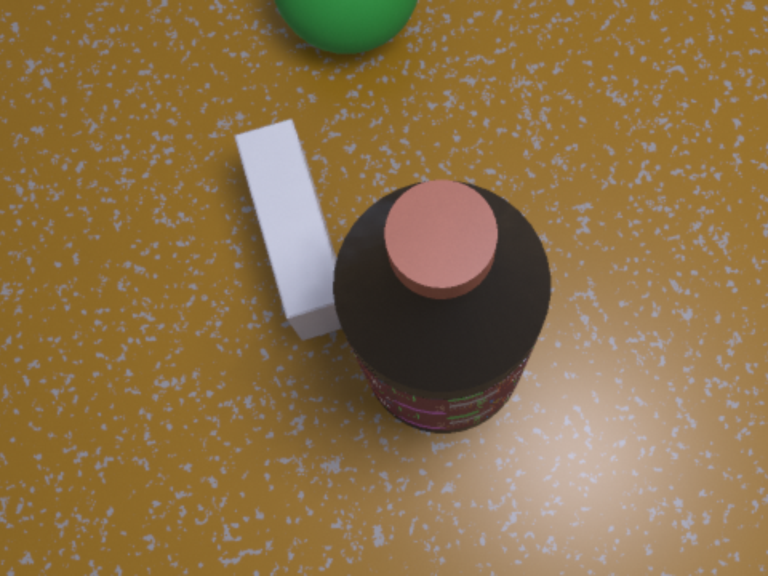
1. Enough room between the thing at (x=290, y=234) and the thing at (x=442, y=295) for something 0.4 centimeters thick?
yes
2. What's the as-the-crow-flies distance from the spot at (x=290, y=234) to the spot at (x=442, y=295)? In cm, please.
15.1 centimeters
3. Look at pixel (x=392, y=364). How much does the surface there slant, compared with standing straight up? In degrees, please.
31°
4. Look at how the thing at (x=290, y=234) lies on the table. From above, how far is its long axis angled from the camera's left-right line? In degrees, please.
73°
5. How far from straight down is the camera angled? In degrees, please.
14°
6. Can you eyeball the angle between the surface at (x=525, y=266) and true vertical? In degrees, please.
31°
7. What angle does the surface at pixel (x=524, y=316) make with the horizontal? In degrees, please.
59°
